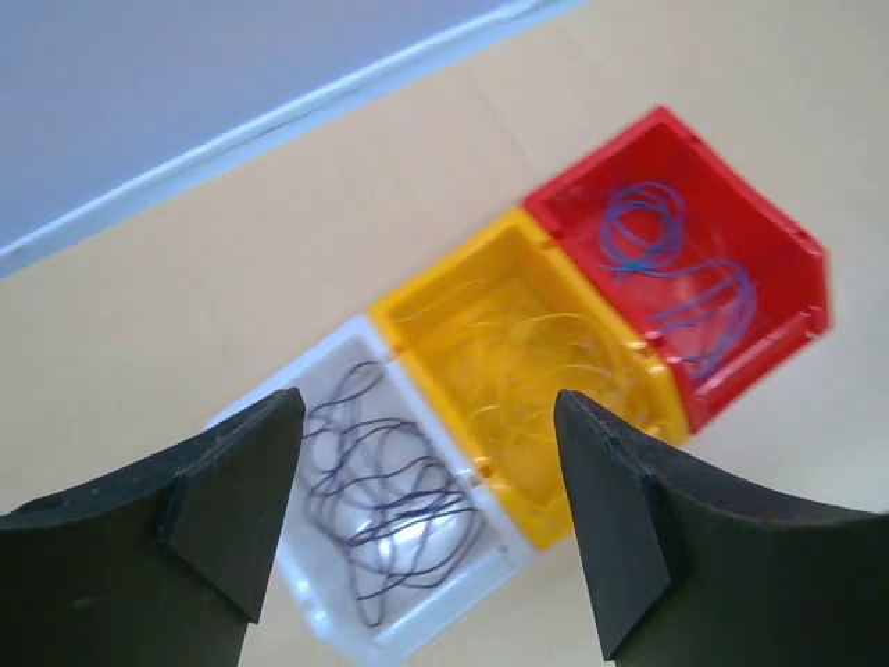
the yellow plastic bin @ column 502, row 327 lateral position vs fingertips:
4.6 cm to the right
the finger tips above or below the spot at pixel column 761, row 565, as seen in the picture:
above
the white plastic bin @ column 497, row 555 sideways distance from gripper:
3.6 cm to the right
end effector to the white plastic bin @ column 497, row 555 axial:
2.4 cm
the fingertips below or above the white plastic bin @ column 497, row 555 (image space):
above
